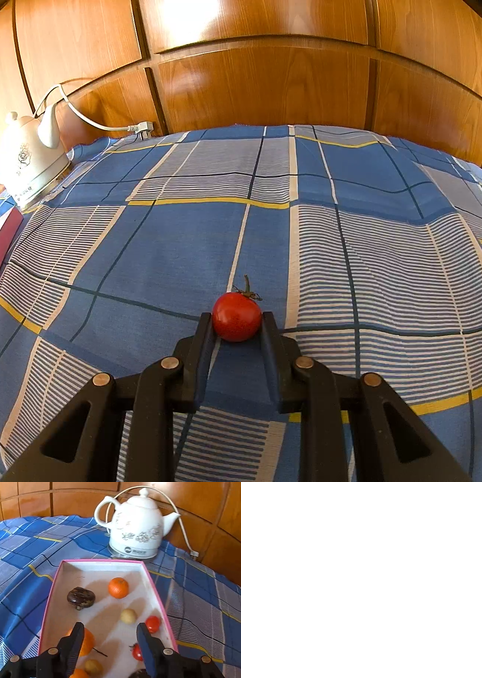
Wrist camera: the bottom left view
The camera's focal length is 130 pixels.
Who's closer to the camera, the pink-rimmed white tray at (151, 582) or the white ceramic kettle at (138, 528)? The pink-rimmed white tray.
How far off is the dark wrinkled fruit at (81, 596) from whoever took this picture? Measure in centimeters. No need to be exact. Say it as you would aloud. Twenty-one centimetres.
What depth does the camera see the small yellow fruit at (128, 616) at? Measure in centimeters. No need to be exact. Say it as you would aloud. Twenty centimetres.
